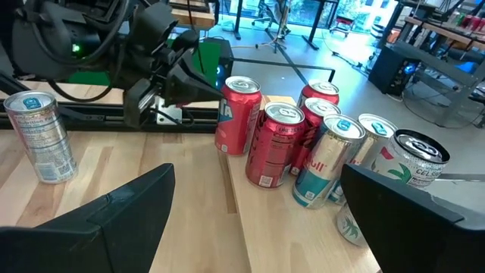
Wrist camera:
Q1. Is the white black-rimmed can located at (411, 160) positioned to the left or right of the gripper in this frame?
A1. Aligning the TCP with the white black-rimmed can located at (411, 160) requires a shift to the right.

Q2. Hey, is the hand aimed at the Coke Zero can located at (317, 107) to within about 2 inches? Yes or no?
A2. No

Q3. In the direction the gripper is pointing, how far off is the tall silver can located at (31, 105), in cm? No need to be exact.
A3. In the gripper's forward direction, the gap from the tips to the tall silver can located at (31, 105) measures 20 centimeters.

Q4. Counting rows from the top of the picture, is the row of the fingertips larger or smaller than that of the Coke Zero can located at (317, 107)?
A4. The row number is larger for the fingertips.

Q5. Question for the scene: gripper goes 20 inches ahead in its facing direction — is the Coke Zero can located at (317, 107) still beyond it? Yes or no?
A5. No

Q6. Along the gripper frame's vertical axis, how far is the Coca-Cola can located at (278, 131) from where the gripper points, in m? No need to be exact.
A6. The gripper's vertical error to the Coca-Cola can located at (278, 131), expressed in its own frame, is 0.05 meters down.

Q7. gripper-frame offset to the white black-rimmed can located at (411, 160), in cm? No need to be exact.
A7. Measured from the fingertips in the tool frame, the white black-rimmed can located at (411, 160) lies 16 centimeters right, 5 centimeters down and 12 centimeters forward.

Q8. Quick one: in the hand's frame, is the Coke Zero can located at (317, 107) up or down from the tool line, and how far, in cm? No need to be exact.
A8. The up/down offset of the Coke Zero can located at (317, 107) from the tool axis, in the gripper's frame, is 3 centimeters down.

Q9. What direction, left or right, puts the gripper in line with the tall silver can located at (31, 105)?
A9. Aligning the TCP with the tall silver can located at (31, 105) requires a shift to the left.

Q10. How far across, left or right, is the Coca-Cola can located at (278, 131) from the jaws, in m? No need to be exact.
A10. To be in line with the Coca-Cola can located at (278, 131), the fingertips should slide 0.04 meters right.

